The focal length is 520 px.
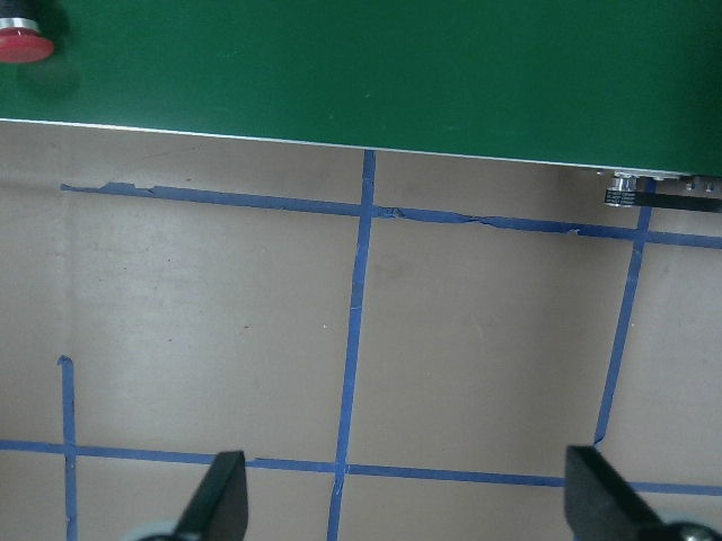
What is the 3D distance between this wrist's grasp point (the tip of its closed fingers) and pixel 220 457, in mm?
54

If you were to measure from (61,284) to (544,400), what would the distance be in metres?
0.437

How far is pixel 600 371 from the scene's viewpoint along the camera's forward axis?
47.7 centimetres

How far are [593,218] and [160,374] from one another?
0.401 m

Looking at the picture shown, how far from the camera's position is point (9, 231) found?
434mm

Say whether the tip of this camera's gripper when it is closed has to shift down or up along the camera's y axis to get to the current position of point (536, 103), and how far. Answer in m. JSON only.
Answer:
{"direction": "up", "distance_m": 0.172}

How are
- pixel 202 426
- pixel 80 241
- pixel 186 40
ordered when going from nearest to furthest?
pixel 186 40 → pixel 80 241 → pixel 202 426

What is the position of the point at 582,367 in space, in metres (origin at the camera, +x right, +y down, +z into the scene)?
(0.199, 0.088, 0.476)

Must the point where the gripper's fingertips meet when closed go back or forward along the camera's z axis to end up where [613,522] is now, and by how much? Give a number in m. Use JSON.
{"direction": "back", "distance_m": 0.044}

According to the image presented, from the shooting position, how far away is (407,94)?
1.157 feet

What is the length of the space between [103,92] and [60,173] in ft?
0.385

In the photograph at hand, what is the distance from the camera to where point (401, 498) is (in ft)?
1.629

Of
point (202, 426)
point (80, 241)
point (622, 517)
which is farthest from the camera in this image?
point (202, 426)

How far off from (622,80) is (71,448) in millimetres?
542

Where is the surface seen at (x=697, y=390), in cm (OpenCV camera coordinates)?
(31.0, 11.1, 48.4)

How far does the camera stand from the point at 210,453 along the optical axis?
48.1 centimetres

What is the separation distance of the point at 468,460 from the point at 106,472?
1.100 feet

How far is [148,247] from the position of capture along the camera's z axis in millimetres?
441

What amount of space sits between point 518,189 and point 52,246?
1.290 ft

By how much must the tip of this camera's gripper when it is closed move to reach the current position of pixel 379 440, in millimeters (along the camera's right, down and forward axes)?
(3, 99, 324)

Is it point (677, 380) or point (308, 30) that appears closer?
point (308, 30)

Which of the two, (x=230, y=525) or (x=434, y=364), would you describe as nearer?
(x=230, y=525)

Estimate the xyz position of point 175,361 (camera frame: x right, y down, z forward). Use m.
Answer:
(-0.166, 0.080, 0.462)

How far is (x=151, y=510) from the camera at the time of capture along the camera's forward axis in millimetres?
491

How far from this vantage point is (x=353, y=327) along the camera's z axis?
461mm

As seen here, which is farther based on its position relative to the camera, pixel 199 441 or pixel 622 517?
pixel 199 441

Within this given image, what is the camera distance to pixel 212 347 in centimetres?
46.1
